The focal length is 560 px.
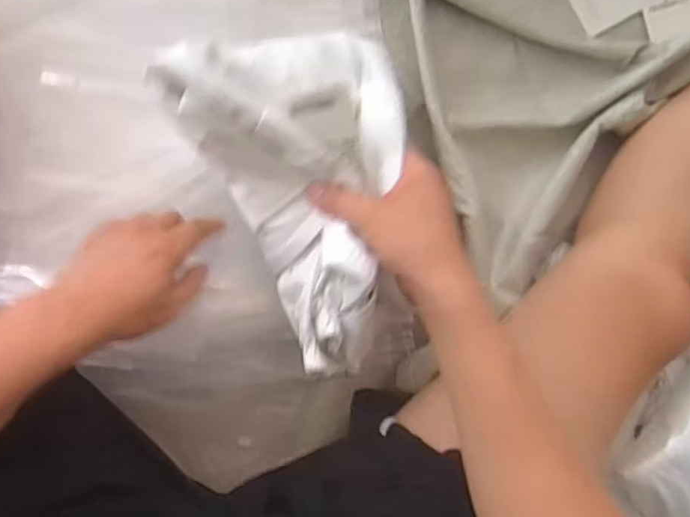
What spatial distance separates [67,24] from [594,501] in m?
0.591

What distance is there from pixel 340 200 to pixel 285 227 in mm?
61

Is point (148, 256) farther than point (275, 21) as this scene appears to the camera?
No

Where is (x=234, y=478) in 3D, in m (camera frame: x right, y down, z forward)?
(-0.113, 0.223, 0.568)

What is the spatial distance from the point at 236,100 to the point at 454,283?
21.7 centimetres

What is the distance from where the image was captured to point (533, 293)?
21.75 inches

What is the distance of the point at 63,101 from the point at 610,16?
60.0 centimetres

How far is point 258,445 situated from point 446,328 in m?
0.248

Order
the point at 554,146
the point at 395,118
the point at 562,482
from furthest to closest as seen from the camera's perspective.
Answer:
the point at 554,146
the point at 395,118
the point at 562,482

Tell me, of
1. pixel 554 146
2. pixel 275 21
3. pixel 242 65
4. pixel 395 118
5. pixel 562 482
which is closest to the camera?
pixel 562 482

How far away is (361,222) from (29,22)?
1.238 feet

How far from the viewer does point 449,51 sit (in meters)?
0.618

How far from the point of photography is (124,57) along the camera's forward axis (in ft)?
1.719

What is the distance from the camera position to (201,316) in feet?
1.739

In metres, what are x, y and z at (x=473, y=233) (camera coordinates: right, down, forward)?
(0.117, -0.024, 0.542)

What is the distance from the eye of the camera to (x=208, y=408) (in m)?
0.551

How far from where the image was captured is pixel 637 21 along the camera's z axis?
0.678 m

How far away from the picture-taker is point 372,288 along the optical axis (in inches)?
18.55

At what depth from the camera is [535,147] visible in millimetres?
630

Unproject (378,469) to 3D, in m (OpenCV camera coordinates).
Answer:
(0.027, 0.179, 0.490)

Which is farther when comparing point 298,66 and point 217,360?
point 217,360

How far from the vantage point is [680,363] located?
644 millimetres

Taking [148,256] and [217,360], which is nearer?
[148,256]
